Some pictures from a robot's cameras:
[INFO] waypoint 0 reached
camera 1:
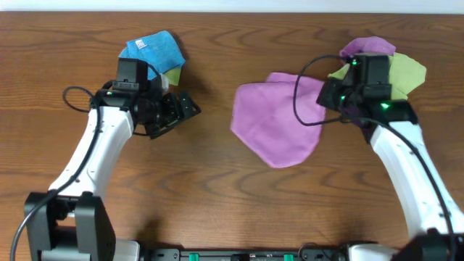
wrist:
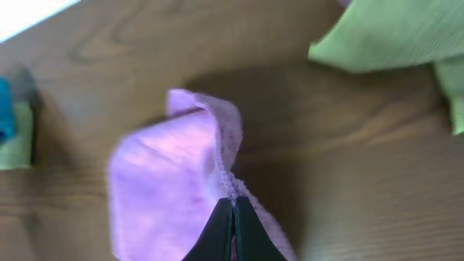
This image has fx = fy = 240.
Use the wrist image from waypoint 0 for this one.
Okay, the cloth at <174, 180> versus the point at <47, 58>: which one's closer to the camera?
the cloth at <174, 180>
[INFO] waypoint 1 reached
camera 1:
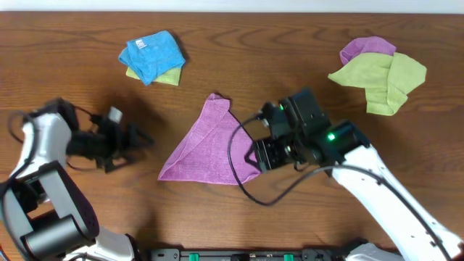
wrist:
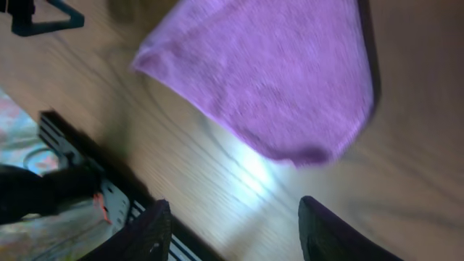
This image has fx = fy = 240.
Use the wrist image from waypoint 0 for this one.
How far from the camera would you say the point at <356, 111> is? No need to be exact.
24 centimeters
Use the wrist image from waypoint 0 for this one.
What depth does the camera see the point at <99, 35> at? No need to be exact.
38 centimeters
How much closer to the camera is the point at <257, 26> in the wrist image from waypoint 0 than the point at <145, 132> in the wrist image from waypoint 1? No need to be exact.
6 centimeters
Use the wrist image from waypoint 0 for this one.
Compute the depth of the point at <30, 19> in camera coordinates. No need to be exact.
44 centimeters
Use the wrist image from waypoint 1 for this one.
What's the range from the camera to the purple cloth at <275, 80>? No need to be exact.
24 centimeters
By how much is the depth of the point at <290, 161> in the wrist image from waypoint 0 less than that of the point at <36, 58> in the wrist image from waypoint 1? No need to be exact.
23 centimeters
